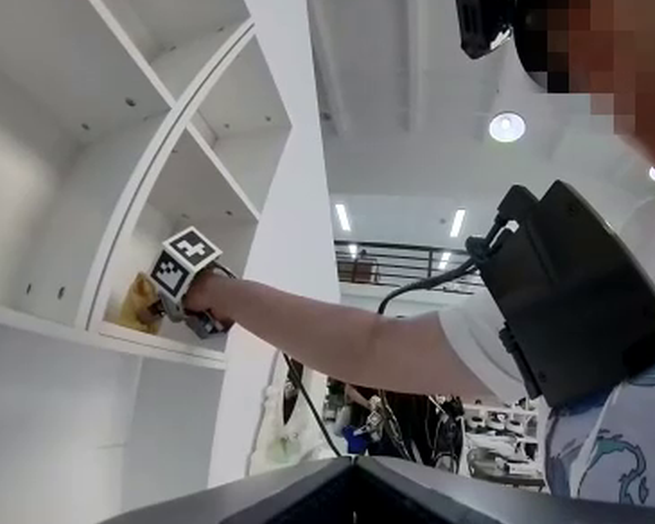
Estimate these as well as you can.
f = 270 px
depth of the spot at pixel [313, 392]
Depth: 1.64 m.
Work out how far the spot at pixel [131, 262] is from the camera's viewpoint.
Somewhere near 0.54 m.
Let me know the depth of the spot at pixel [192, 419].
Somewhere near 0.45 m.
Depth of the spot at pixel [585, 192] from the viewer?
The camera is 3.91 m from the spot at pixel [585, 192].
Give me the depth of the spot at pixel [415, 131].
4.74 m or so.
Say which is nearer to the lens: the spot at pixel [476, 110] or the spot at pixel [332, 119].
That would be the spot at pixel [476, 110].
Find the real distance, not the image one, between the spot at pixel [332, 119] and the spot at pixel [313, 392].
Approximately 4.75 m.
